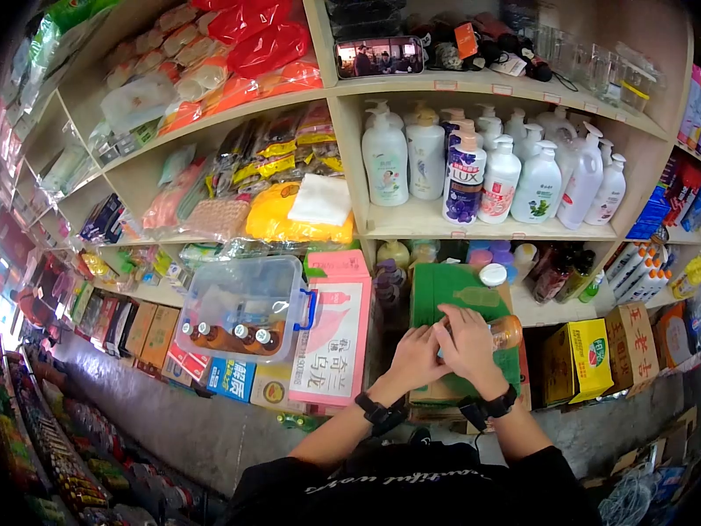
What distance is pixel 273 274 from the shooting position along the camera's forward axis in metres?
0.906

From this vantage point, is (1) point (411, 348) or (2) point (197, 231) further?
(2) point (197, 231)

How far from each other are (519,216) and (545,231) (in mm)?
90

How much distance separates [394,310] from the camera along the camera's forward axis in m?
0.778

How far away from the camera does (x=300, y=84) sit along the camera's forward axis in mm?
391

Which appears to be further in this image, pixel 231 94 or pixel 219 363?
pixel 219 363

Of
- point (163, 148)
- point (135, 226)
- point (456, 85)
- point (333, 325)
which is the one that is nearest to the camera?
point (456, 85)

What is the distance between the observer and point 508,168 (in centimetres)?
49.3

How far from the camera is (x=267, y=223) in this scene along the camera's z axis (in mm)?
684

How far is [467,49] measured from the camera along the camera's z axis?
0.327 meters

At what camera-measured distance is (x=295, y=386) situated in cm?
54.7

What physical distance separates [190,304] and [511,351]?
879 mm

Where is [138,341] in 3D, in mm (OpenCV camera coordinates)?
(-1044, 396, 987)

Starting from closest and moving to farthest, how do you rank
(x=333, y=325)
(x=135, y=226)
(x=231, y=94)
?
(x=231, y=94), (x=333, y=325), (x=135, y=226)

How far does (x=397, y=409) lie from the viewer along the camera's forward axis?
42.8 cm

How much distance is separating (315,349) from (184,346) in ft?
2.208

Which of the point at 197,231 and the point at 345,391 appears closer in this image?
the point at 345,391

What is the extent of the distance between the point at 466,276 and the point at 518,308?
50.4 cm

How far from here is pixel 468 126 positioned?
1.683 ft

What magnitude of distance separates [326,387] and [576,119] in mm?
1075

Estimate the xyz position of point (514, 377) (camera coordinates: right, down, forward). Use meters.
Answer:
(0.324, 0.231, 0.429)

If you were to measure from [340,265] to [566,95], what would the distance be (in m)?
0.631

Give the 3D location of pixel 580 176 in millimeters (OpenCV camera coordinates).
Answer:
(582, -213, 470)
